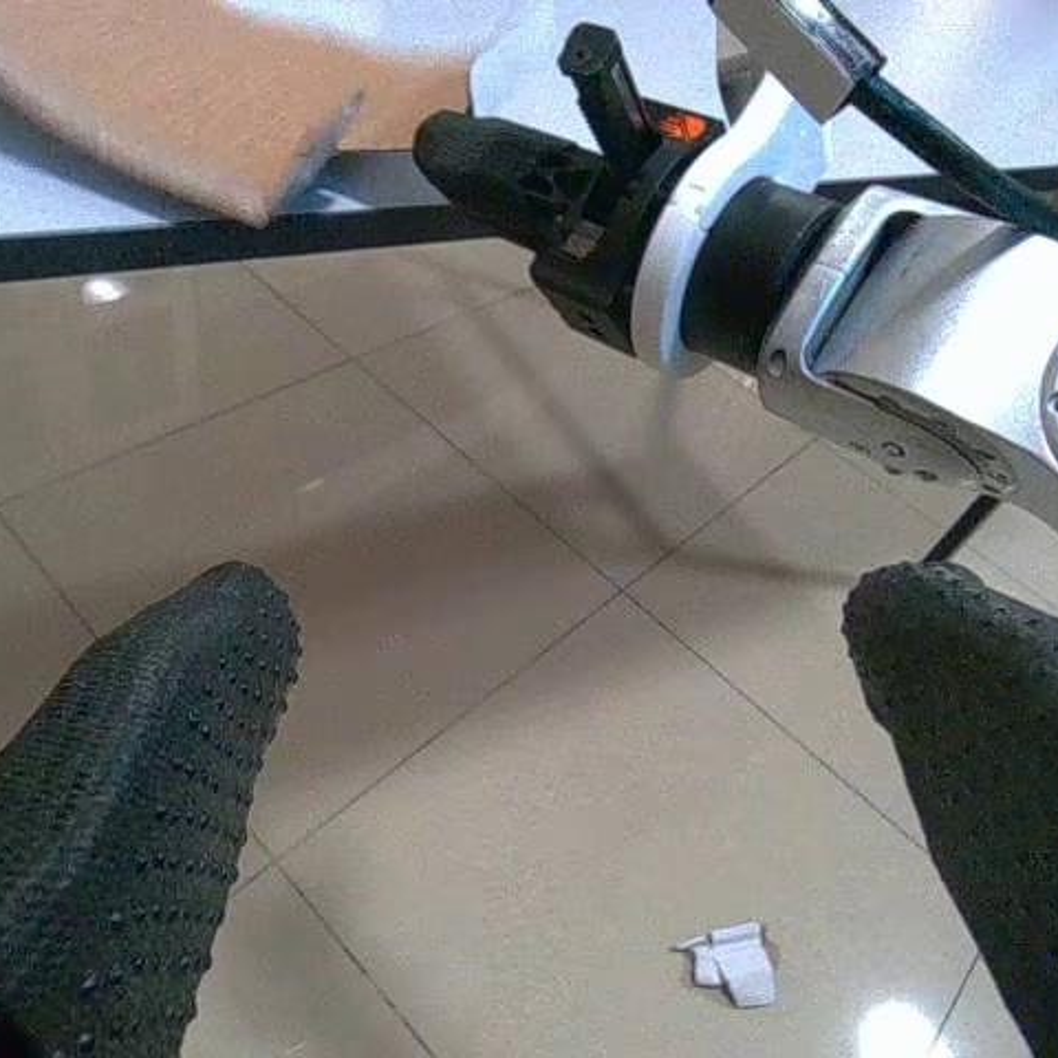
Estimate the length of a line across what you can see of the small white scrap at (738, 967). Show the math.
Physical size ≈ 7.1 cm
Opposite edges: (695, 980), (770, 959)
Apparent size = √((770 - 695)² + (980 - 959)²) = 78 px
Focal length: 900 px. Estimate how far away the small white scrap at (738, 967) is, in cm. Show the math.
Depth = focal length × physical size / apparent size = 900 × 7.1 / 78 = 81.9 cm
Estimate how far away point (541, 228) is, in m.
0.239
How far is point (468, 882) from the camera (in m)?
0.804
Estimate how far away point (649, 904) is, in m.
0.820
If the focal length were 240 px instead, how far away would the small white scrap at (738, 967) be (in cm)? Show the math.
Depth = focal length × physical size / apparent size = 240 × 7.1 / 78 = 21.8 cm
